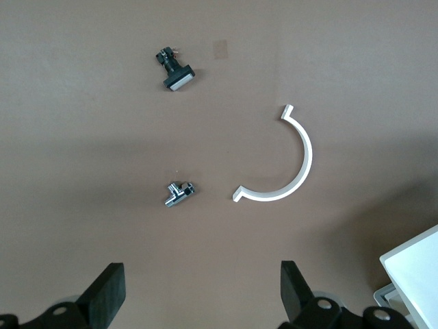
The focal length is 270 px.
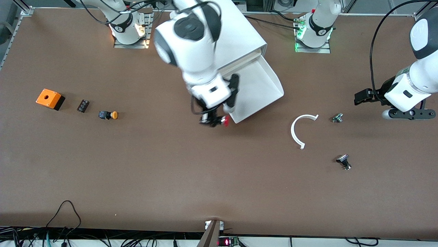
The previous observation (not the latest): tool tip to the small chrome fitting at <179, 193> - 0.321 meters
